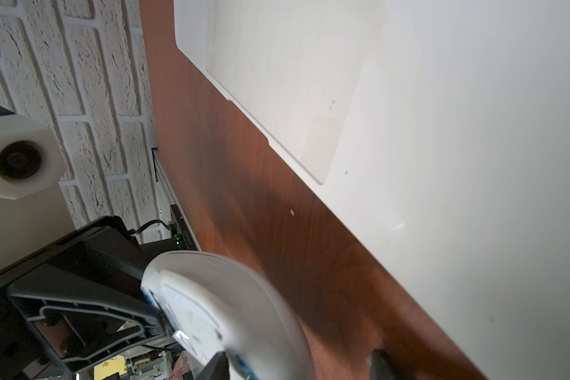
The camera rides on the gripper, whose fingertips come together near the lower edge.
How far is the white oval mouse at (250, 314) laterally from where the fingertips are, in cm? It comes to 2.0 centimetres to the left.
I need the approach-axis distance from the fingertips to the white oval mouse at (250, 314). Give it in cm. About 0.8 centimetres, forward only.
